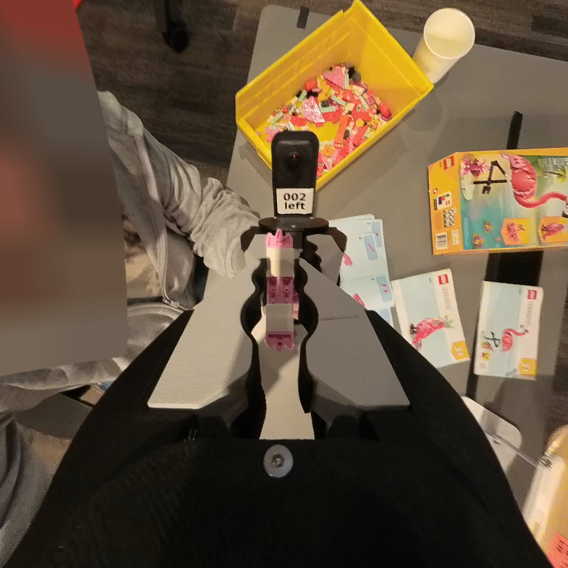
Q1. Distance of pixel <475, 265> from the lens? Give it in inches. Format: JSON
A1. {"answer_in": 21.6}

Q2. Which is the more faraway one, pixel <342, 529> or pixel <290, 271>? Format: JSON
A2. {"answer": "pixel <290, 271>"}

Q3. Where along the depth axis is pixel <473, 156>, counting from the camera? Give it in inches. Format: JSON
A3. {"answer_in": 19.3}

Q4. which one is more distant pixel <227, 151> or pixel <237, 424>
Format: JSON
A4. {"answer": "pixel <227, 151>"}

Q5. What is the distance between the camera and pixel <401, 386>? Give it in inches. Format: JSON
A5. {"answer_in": 2.7}

